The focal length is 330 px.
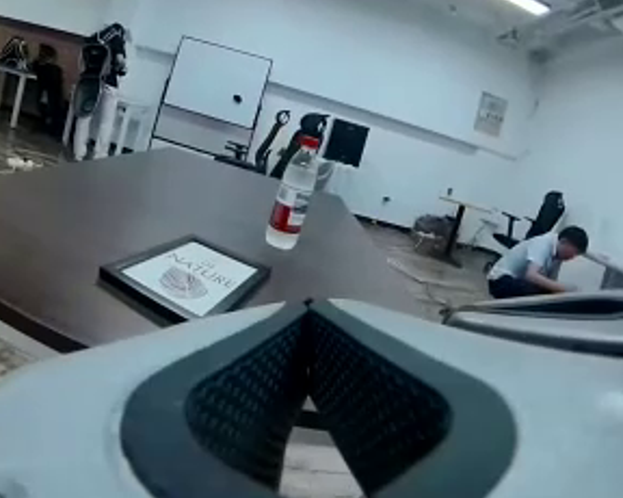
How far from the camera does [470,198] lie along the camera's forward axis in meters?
4.522

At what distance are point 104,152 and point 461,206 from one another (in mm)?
4166

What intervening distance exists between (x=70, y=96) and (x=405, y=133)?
173.20 inches

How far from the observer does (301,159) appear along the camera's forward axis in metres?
0.620

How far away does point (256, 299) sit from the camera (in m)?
0.462

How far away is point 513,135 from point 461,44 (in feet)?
5.186

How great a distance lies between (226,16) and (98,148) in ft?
7.384

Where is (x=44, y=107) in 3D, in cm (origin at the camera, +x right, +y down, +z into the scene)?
(-339.0, -151.6, 313.7)

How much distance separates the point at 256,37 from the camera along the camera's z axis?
3431 mm

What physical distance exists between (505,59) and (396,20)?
5.855 ft

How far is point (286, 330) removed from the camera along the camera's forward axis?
10.1cm

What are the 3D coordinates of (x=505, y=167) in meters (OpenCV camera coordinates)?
(2.912, -1.057, 4.387)

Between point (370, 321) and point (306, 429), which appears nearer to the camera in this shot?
point (370, 321)

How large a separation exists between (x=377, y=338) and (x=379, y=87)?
170.87 inches

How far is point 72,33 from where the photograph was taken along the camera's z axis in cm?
288.5

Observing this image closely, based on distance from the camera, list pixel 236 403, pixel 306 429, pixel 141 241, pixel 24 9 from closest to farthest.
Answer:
pixel 236 403 → pixel 306 429 → pixel 141 241 → pixel 24 9

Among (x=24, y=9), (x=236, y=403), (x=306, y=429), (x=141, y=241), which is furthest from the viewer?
(x=24, y=9)

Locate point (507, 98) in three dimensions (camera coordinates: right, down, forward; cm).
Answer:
(291.4, -201.5, 398.3)

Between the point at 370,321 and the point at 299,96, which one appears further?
the point at 299,96

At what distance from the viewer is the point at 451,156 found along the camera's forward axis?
4259mm

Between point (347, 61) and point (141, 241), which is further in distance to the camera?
point (347, 61)

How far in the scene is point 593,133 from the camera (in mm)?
2959

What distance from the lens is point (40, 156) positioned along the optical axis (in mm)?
2641
